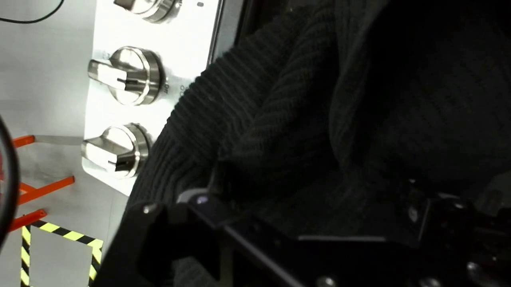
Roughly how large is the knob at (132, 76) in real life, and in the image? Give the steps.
Physical size ~ 5.5 cm
Opposite edges: (88, 76), (159, 76)
Size in the image = 159 - 88 = 71 px
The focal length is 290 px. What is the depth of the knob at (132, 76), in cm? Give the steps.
Depth = focal length * physical size / size in the image = 290 * 5.5 / 71 = 22.5 cm
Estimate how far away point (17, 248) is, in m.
1.69
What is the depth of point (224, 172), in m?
0.14
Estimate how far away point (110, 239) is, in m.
1.54
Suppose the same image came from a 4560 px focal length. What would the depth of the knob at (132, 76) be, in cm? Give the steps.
Depth = focal length * physical size / size in the image = 4560 * 5.5 / 71 = 353.2 cm
